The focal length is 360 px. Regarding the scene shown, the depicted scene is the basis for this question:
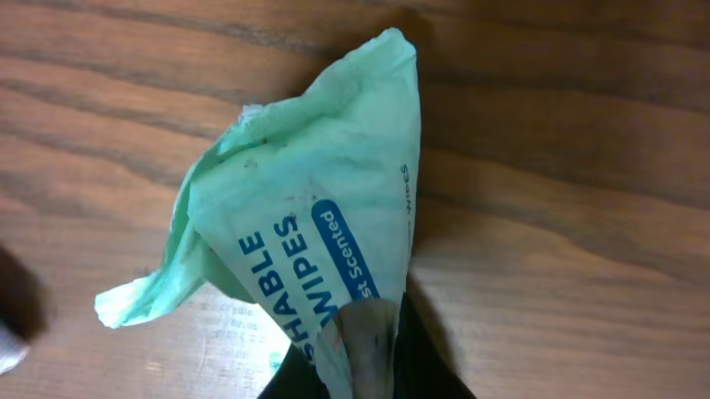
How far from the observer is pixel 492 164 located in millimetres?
104

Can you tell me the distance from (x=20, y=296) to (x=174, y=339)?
5.5 cm

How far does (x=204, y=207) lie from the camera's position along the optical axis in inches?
2.58

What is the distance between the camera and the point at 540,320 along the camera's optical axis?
0.372 feet

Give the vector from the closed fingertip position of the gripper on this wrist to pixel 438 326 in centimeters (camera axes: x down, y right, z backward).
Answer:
(0.7, 2.8, -2.1)

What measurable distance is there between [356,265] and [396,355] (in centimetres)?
1.8

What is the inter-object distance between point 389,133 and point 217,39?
0.198ft

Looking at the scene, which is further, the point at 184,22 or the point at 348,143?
the point at 184,22

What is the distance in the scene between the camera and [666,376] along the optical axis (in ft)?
0.38

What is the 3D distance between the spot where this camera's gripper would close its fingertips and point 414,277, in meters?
0.03

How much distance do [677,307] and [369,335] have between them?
0.343 feet

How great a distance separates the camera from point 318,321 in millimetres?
67

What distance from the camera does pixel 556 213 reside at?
0.346 feet

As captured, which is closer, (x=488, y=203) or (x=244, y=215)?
(x=244, y=215)

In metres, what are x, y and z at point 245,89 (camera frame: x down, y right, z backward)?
(-0.031, -0.030, -0.103)

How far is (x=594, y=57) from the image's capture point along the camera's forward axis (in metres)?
0.10

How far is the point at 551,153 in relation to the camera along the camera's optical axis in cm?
10.2

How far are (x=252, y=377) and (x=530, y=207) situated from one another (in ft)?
0.35

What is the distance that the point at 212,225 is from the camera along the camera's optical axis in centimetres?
6.5

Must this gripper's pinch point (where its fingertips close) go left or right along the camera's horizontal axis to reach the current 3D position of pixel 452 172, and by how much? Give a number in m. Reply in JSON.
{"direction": "right", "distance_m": 0.029}

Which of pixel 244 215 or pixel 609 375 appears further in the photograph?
pixel 609 375

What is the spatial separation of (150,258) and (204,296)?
0.070ft

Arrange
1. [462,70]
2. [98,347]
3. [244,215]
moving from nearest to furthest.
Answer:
[244,215]
[462,70]
[98,347]

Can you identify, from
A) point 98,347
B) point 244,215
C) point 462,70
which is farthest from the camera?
point 98,347

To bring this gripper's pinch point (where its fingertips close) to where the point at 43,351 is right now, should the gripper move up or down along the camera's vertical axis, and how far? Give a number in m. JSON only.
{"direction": "down", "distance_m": 0.020}

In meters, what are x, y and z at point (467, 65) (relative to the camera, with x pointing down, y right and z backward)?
(-0.036, 0.032, -0.098)

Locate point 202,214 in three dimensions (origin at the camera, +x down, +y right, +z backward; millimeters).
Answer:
(3, -27, -65)
